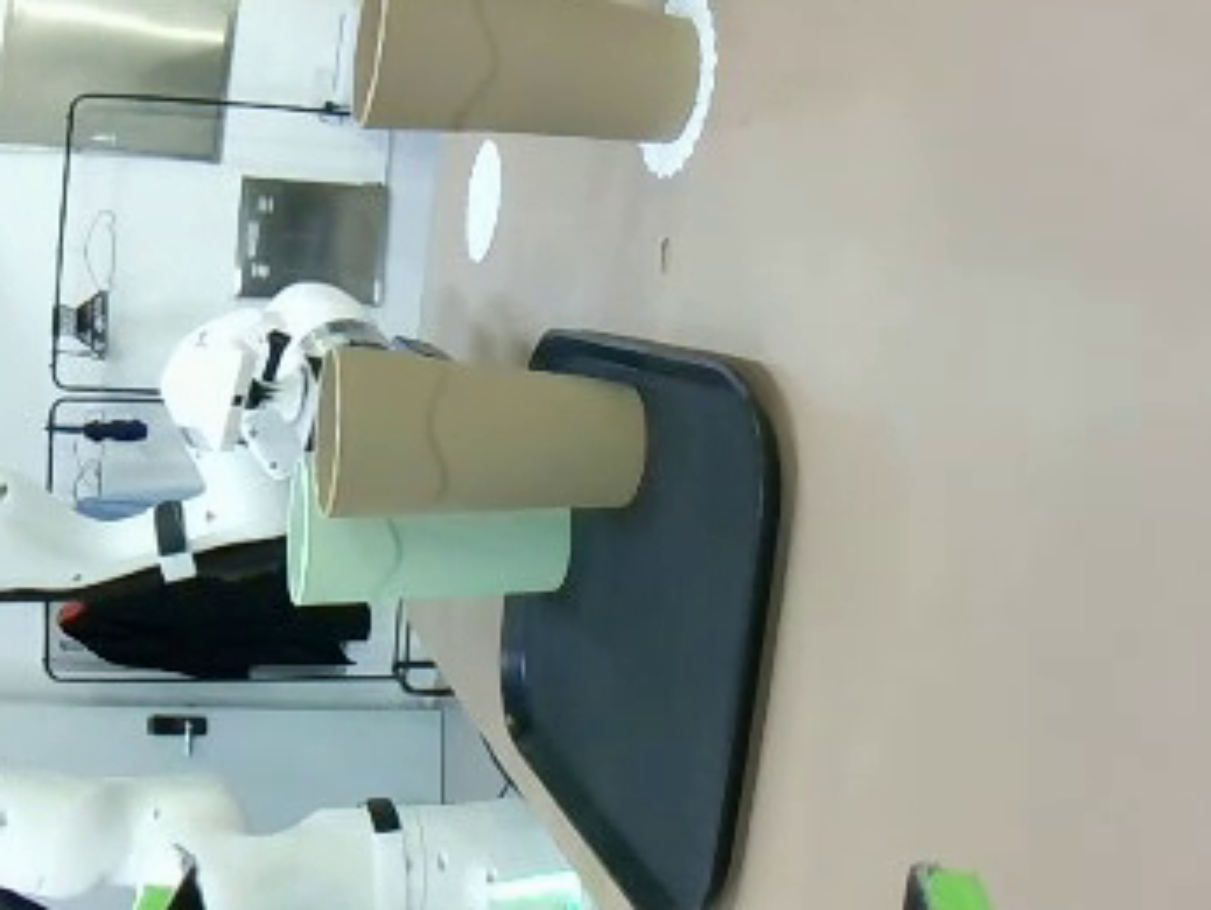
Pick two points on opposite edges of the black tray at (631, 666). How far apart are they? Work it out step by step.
True span ≈ 26.3 cm
Edges: (609, 866), (666, 348)
Span in pixels = √((666 - 609)² + (866 - 348)²) = 521 px
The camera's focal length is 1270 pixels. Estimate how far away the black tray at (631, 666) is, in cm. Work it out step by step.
Distance from the camera = focal length · true span / span in pixels = 1270 · 26.3 / 521 = 64.1 cm
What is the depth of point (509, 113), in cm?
57.1
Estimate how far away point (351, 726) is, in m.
4.66
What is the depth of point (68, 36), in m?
3.78
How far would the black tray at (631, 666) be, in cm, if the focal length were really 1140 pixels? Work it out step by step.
Distance from the camera = focal length · true span / span in pixels = 1140 · 26.3 / 521 = 57.5 cm
